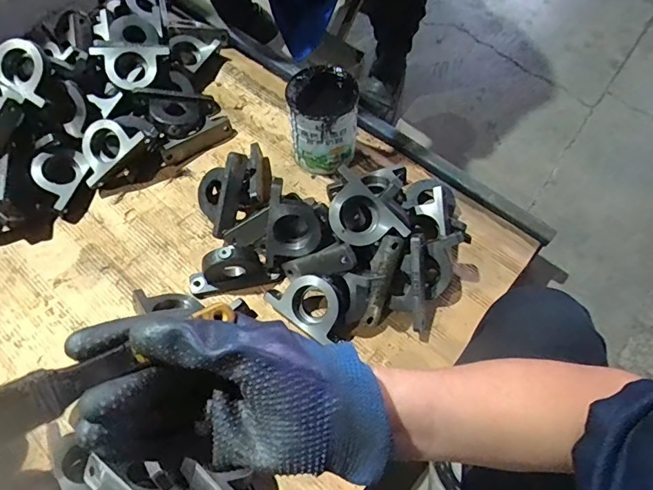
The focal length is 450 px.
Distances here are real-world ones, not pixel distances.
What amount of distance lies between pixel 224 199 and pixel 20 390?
597mm

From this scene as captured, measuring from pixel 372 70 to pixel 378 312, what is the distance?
26.52 inches

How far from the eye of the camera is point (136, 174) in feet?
2.857

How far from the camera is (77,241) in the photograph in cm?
82.3

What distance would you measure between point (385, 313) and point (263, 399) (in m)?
0.514

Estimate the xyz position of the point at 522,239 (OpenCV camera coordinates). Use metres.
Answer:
(0.373, -0.010, 0.857)

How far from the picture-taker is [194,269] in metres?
0.794

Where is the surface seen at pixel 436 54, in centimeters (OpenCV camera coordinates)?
(30.8, -53.3, 125.9)

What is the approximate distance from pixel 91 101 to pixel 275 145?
0.364 metres

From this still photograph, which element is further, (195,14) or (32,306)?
(195,14)

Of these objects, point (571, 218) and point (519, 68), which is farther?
point (519, 68)

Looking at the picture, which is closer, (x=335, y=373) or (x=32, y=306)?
(x=335, y=373)

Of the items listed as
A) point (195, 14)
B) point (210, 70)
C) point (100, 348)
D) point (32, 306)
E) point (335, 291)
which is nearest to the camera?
point (100, 348)

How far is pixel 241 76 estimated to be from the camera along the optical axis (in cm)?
101.7

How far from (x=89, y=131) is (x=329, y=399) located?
0.791 metres

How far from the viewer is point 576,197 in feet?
3.577

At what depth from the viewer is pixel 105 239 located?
82.7 cm

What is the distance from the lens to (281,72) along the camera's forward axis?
1.039m

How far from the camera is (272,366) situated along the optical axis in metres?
0.233

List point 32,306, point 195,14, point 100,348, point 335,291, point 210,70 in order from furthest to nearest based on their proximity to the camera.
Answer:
point 195,14 → point 210,70 → point 32,306 → point 335,291 → point 100,348

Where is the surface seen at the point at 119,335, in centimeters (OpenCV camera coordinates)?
(-10.7, 4.7, 23.3)

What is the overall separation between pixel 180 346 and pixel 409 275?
0.526 metres

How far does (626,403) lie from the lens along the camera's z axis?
0.937 feet
